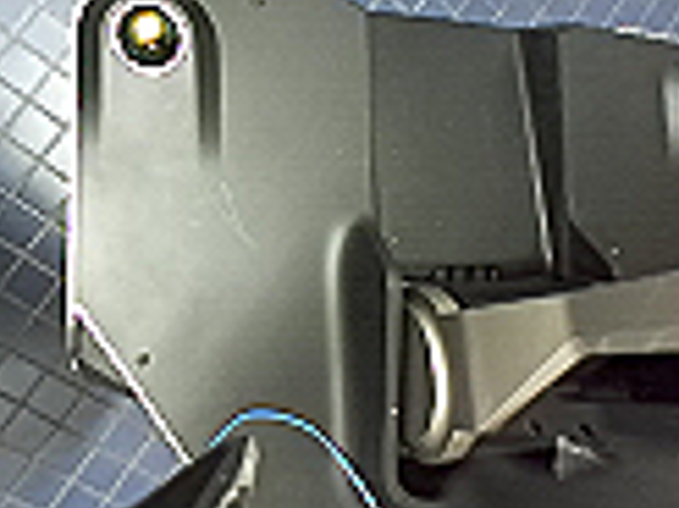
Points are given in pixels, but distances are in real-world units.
line length the spot at (218, 295) to the spot at (593, 323) = 24.6 cm.
farther object (the spot at (19, 201) | the spot at (311, 19)) = The spot at (19, 201).
spatial distance the spot at (278, 85) to the spot at (311, 19) = 6.7 cm.
dist the spot at (212, 30) to the spot at (284, 488) = 35.6 cm.
the spot at (212, 30) camera range = 38.3 cm.
